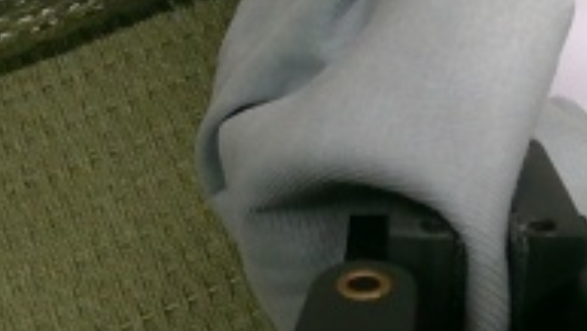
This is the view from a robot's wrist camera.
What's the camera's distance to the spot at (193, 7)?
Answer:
About 431 millimeters
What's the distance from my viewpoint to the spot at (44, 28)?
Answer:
About 406 millimeters
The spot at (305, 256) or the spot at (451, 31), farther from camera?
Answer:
The spot at (305, 256)
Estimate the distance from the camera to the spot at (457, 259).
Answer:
About 83 millimeters
